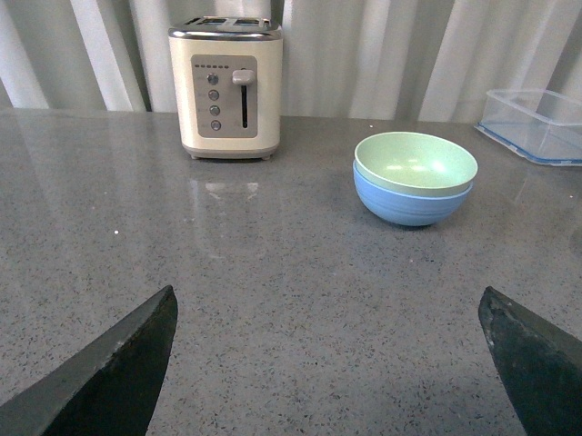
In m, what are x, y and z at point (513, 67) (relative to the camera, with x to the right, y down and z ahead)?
(0.460, -0.323, 0.743)

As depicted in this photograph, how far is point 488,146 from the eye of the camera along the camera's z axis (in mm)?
671

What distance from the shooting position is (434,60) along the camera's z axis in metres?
0.731

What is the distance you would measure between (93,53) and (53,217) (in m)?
0.447

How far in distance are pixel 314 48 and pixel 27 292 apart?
2.027 feet

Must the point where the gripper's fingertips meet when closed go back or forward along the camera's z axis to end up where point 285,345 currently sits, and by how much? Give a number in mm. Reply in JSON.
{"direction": "forward", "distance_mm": 175}

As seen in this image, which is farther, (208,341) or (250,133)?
(250,133)

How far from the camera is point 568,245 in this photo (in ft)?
1.334

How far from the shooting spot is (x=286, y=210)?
0.444 meters

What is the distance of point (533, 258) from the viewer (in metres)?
0.384

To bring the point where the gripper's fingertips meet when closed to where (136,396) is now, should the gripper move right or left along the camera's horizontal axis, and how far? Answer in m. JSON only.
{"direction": "left", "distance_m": 0.043}

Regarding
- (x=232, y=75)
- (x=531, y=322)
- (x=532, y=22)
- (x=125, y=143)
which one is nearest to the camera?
(x=531, y=322)

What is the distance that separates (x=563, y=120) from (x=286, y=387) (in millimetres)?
798

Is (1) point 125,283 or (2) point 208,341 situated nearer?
(2) point 208,341

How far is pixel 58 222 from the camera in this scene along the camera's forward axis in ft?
1.320

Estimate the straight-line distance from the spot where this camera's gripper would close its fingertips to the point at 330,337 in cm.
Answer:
19.7

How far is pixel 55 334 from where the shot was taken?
0.901ft

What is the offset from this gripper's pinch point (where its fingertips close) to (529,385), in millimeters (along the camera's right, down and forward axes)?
(46, 16, -20)

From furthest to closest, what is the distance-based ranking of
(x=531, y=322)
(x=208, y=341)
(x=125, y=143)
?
(x=125, y=143) > (x=208, y=341) > (x=531, y=322)

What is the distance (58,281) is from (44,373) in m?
0.100

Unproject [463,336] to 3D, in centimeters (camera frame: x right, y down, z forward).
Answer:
(13.9, 9.2, 29.1)

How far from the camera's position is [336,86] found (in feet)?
2.483

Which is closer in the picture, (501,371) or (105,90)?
(501,371)

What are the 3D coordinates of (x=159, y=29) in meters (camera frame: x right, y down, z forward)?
(-0.245, -0.363, 0.673)

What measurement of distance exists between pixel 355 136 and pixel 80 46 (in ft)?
1.859

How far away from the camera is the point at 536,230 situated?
16.97 inches

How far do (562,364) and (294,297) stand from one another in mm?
255
